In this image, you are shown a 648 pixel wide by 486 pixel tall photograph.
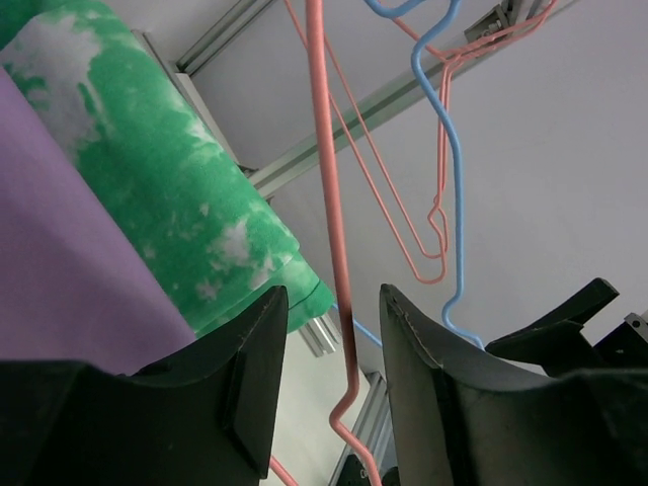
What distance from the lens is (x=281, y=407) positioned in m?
0.582

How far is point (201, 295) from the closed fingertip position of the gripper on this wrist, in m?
0.116

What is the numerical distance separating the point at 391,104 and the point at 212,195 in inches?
14.38

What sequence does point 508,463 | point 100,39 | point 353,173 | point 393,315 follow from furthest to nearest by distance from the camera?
point 353,173 > point 100,39 > point 393,315 > point 508,463

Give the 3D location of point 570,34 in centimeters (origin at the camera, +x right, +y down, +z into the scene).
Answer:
(33.8, -29.2, 54.7)

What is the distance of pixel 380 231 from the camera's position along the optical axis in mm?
737

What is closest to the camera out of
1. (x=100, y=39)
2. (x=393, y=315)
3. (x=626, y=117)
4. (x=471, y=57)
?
(x=393, y=315)

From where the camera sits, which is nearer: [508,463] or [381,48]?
[508,463]

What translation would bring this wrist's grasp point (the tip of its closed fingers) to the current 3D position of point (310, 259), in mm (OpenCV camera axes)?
(-39, 13, 651)

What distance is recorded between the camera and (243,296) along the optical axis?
0.753ft

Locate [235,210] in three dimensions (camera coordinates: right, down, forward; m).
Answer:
(-0.051, -0.018, 0.215)

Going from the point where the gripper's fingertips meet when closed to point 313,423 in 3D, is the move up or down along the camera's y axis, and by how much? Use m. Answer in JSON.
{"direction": "down", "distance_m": 0.265}

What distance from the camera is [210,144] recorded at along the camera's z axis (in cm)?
21.7

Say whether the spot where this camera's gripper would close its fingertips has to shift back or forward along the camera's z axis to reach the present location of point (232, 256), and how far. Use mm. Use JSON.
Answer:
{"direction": "forward", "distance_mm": 71}

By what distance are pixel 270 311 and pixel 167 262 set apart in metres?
0.142

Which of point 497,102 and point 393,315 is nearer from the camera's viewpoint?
point 393,315

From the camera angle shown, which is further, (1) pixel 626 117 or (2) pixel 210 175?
(1) pixel 626 117

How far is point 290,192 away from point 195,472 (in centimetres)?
72.5

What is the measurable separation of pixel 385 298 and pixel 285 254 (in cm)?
10.5

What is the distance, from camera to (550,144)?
597 millimetres

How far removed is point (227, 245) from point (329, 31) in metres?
0.563

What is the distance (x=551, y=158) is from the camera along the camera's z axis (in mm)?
602

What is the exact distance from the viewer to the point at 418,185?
684 mm

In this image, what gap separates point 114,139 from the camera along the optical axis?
0.664ft

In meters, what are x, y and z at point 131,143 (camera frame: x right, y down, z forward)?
(-0.102, -0.052, 0.203)

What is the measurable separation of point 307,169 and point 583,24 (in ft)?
1.413

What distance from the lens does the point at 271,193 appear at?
630mm
